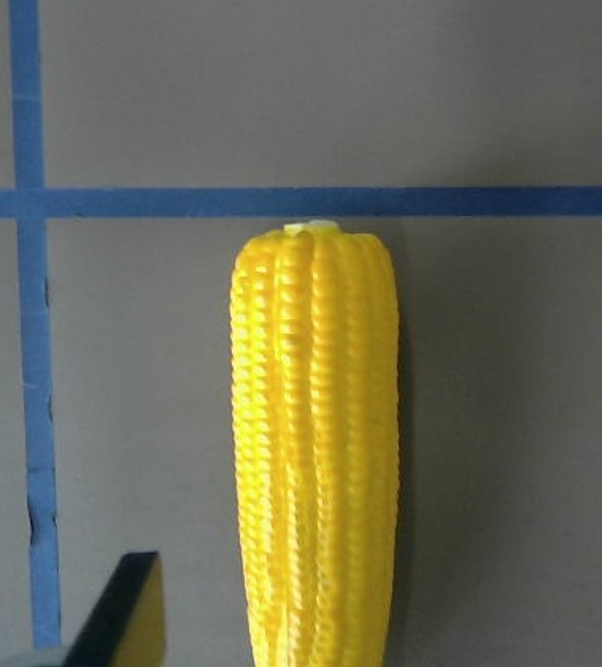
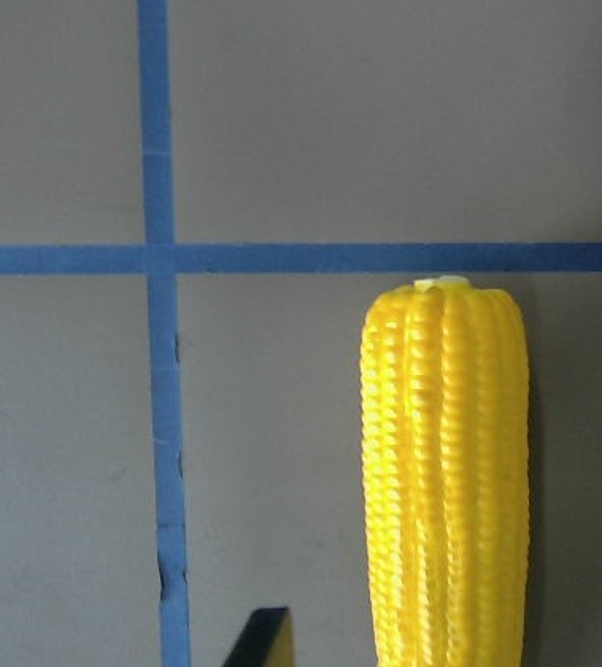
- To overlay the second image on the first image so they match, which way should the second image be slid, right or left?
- left
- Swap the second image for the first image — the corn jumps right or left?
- left
